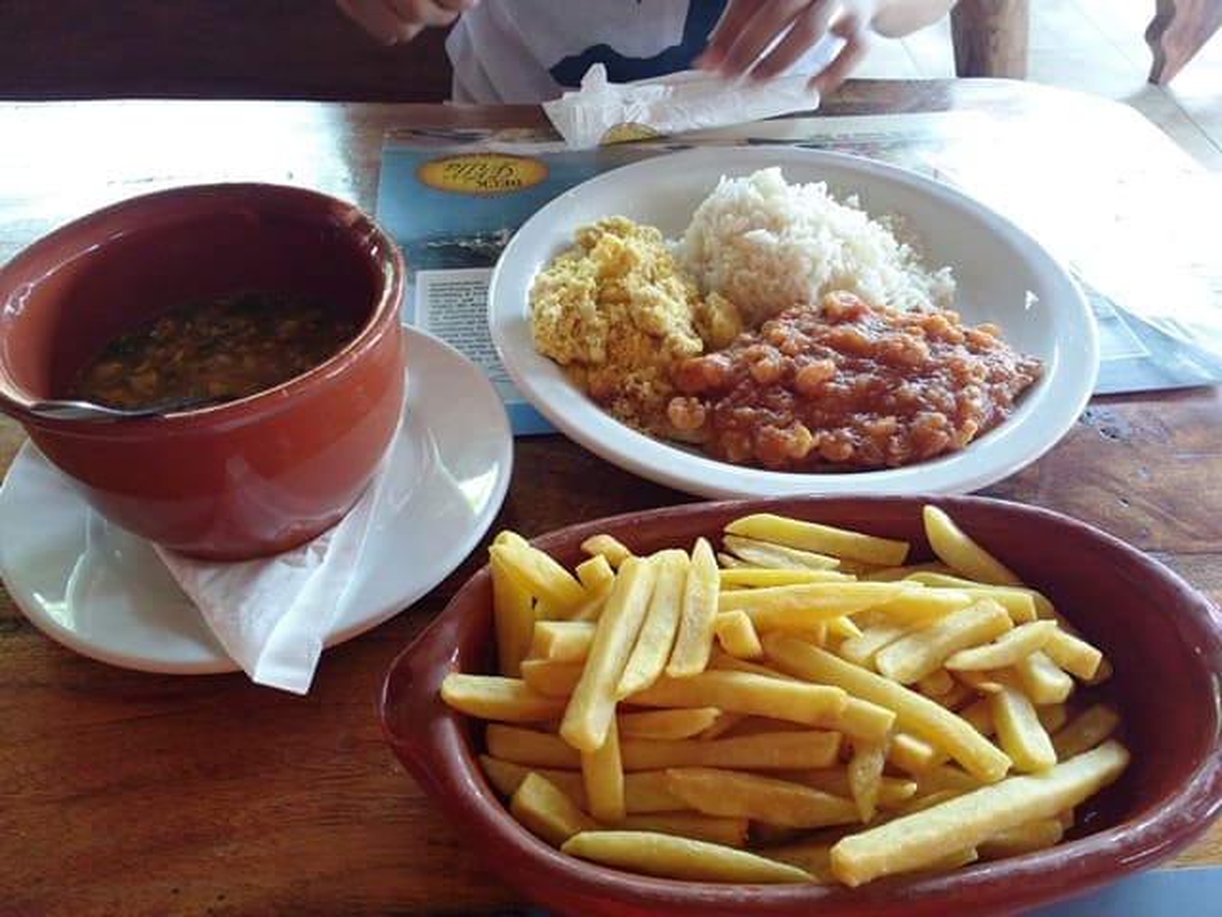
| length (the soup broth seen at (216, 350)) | 10.2cm |
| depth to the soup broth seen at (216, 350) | 58.2cm |
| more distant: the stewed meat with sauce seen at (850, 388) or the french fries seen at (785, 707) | The stewed meat with sauce |
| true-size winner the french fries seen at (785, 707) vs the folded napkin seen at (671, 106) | The french fries |
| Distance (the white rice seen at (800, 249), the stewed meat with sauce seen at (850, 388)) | 9.1cm |
